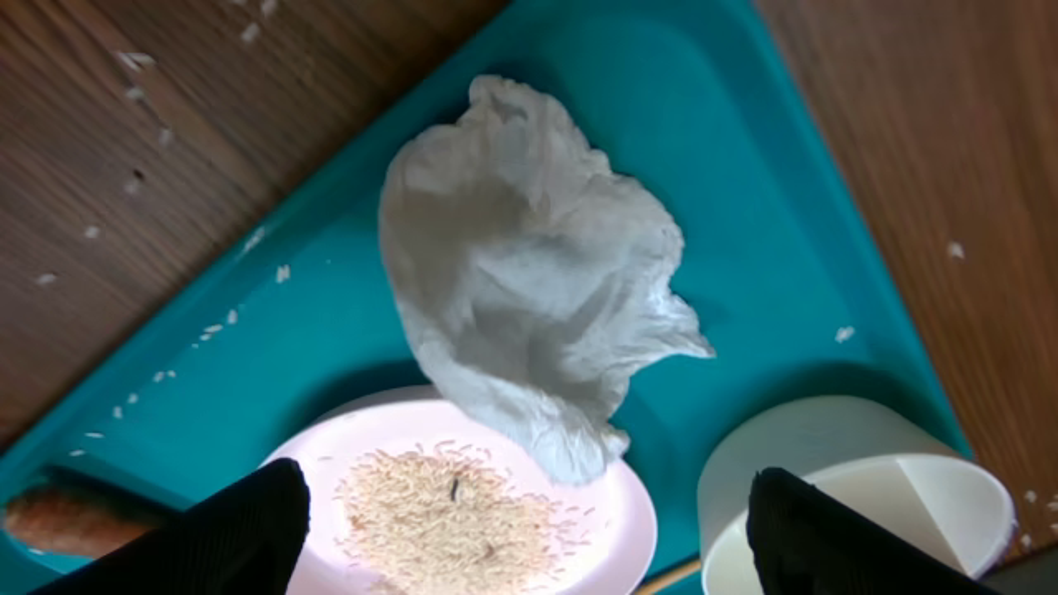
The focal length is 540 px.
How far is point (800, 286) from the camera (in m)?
0.20
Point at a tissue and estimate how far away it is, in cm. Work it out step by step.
Location: (531, 240)
Edges: (433, 380), (634, 179)
Span in pixels = sqrt((634 - 433)^2 + (380 - 179)^2) = 284 px
Physical span ≈ 9.1 cm
Distance from the camera = focal length * physical span / span in pixels = 540 * 9.1 / 284 = 17.3 cm
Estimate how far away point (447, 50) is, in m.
0.16
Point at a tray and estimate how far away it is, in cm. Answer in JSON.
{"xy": [663, 71], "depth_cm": 16.2}
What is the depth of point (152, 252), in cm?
18.9
